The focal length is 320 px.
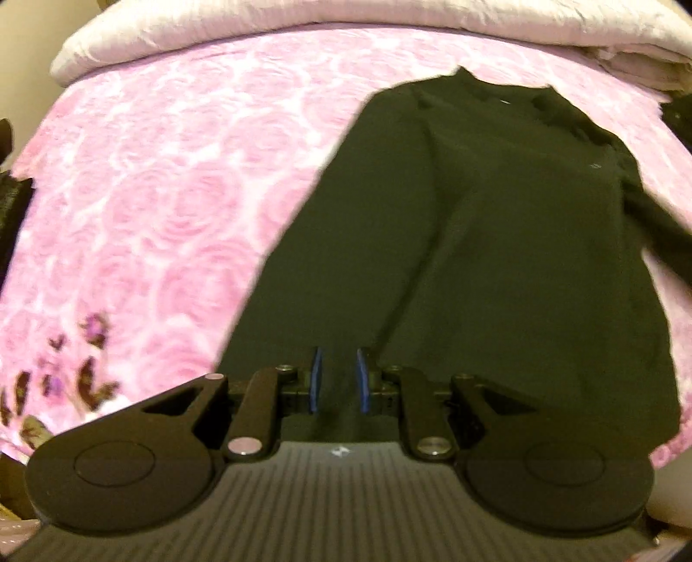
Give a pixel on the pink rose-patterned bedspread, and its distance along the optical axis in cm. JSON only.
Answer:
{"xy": [151, 193], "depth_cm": 34.9}

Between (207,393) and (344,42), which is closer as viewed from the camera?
(207,393)

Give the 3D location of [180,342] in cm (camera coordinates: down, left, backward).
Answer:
(5.7, 14.8, -26.4)

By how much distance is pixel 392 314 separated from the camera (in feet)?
0.86

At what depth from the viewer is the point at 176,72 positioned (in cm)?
47.9

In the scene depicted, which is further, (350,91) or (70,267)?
(350,91)

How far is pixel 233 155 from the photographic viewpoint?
1.207ft

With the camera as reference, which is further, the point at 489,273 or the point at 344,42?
the point at 344,42

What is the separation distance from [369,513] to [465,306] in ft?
0.79

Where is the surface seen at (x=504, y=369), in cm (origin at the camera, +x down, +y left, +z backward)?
(7.5, -13.6, -23.7)

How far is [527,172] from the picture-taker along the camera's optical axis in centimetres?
32.7

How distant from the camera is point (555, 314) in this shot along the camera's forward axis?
254 millimetres

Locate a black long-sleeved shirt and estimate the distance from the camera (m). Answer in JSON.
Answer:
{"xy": [498, 225], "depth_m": 0.295}

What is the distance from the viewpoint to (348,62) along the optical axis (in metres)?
0.44

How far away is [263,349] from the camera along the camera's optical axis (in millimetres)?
254

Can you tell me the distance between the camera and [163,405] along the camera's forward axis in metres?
0.07

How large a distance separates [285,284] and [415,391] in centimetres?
20.9

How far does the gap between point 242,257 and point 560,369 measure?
316 mm

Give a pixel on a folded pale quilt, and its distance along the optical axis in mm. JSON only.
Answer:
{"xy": [301, 11], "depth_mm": 469}
